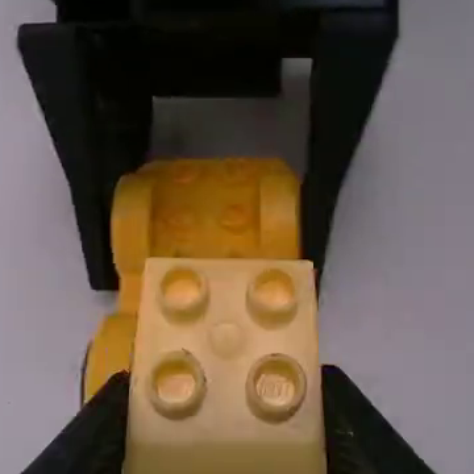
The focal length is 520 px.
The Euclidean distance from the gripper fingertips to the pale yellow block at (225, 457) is 1.6 centimetres.
